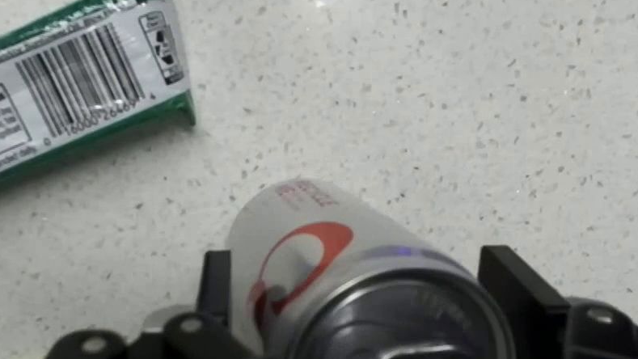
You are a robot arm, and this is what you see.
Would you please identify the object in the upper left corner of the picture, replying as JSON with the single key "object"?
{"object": "wrapped package with a barcode"}
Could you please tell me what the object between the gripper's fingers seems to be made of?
It seems to be made of metal.
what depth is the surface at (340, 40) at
225 millimeters
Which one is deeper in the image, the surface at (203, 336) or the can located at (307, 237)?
the can located at (307, 237)
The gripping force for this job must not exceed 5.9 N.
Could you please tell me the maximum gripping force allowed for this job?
The maximum gripping force allowed is 5.9 N.
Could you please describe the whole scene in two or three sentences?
A silver drink can with a red design lies between the black fingers of a gripper at the bottom of the view. A green and white wrapped package with a barcode rests at the upper left. Both are on a pale, speckled surface.
